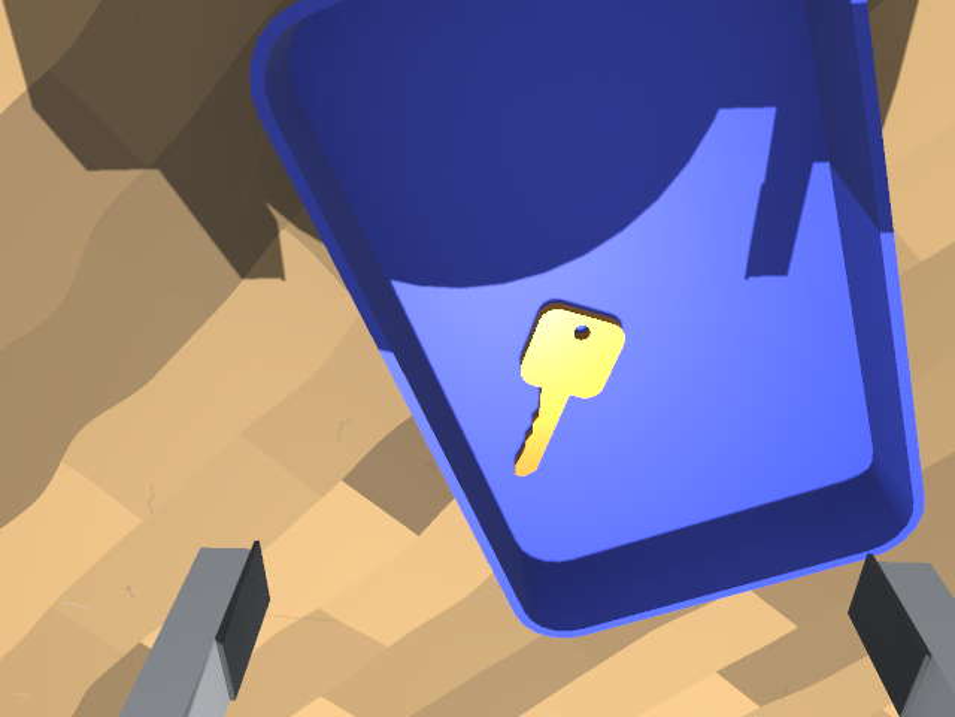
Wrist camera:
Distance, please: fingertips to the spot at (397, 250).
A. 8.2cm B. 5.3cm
A
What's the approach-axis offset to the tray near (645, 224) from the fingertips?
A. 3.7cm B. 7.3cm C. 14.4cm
B
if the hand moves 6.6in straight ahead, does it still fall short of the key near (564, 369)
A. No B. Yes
A
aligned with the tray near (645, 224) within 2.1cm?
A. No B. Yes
A
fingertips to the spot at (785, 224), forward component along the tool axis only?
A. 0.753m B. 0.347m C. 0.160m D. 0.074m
D
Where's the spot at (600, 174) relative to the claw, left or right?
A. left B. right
B
